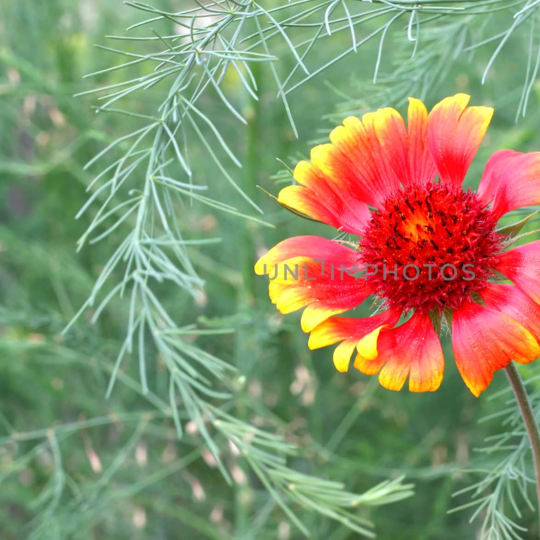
Input: Set the gripper width for the red and yellow petal seen at (312, 279): how wide is it? Report lengths in mm. No need to be exact. Format: JSON
Output: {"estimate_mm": 19}
Input: I'd like to know the width of the flower disc florets. Report lengths in mm. No need to be exact. Format: JSON
Output: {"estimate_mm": 29}
Input: the depth at the red and yellow petal seen at (312, 279)? Report lengths in mm. No need to be exact. Format: JSON
Output: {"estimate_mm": 215}
